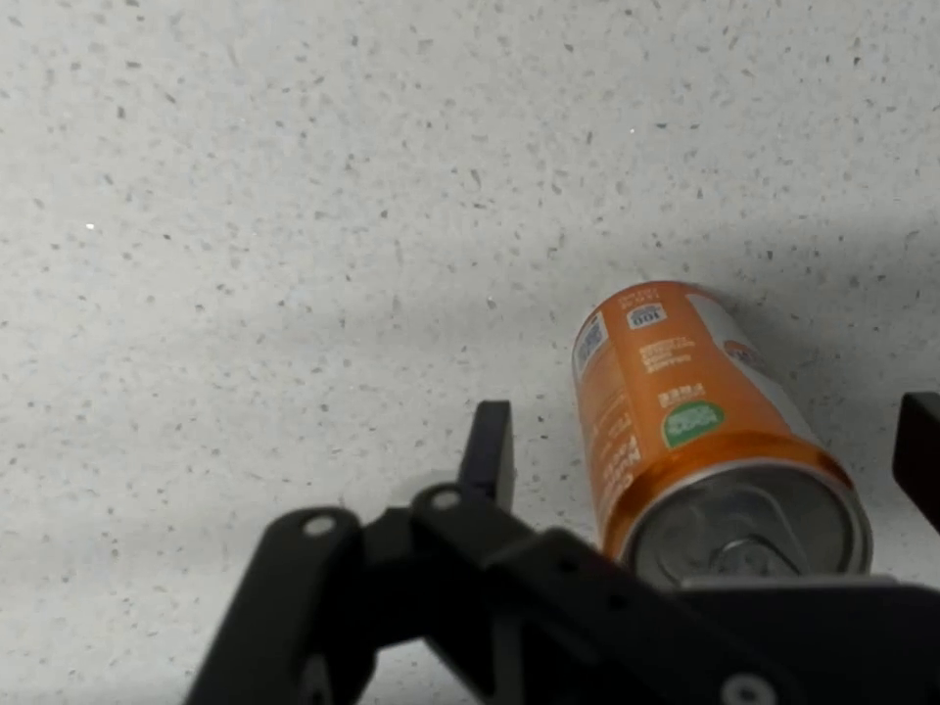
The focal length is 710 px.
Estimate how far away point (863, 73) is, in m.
0.209
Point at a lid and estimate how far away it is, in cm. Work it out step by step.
Position in the image: (762, 520)
Edges: (631, 530), (863, 512)
Size in pixels = √((863 − 631)² + (530 − 512)²) = 233 px
Real size ≈ 4.9 cm
Distance = focal length × real size / size in pixels = 710 × 4.9 / 233 = 14.9 cm
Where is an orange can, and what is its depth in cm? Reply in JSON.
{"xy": [727, 500], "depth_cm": 14.5}
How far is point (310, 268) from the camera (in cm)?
22.1
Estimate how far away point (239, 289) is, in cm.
22.2
